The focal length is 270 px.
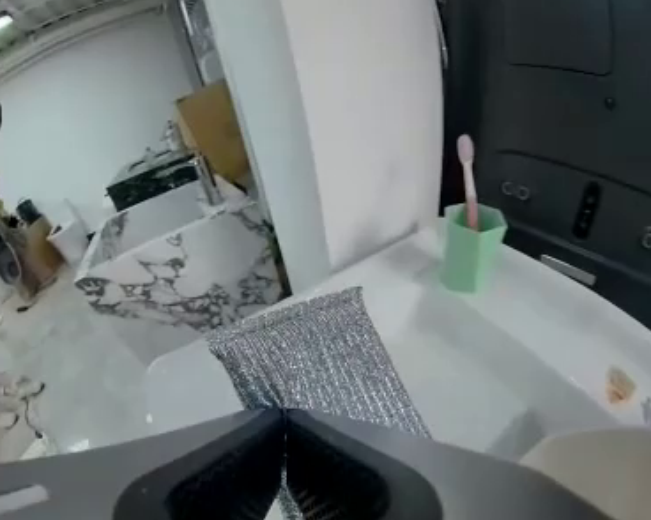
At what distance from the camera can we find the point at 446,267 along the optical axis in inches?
13.09

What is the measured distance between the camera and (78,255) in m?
2.519

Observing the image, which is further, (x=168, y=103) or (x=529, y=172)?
(x=168, y=103)

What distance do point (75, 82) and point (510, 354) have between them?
13.986ft

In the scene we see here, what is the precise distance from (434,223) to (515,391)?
272mm

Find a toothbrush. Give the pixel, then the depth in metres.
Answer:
(466,161), 0.308 metres

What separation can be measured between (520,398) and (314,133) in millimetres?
370

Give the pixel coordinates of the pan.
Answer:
[650,510]

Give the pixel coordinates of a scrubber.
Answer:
(315, 363)

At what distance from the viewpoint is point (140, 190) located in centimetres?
114.1

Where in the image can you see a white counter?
(552,321)

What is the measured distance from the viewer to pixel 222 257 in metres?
0.626

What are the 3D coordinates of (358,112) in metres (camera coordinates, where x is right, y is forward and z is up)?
(0.043, 0.311, 0.182)

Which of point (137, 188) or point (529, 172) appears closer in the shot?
point (529, 172)

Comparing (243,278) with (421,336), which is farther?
(243,278)

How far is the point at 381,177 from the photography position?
377mm

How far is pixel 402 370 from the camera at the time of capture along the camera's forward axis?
0.306 m

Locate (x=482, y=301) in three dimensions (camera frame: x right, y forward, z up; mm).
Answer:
(196, 313, -49)

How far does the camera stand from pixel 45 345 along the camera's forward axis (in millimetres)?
1362

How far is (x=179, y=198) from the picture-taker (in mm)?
882

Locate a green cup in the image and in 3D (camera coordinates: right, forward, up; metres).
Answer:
(471, 248), at (0.163, 0.285, 0.014)

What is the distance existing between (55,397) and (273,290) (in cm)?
168.8
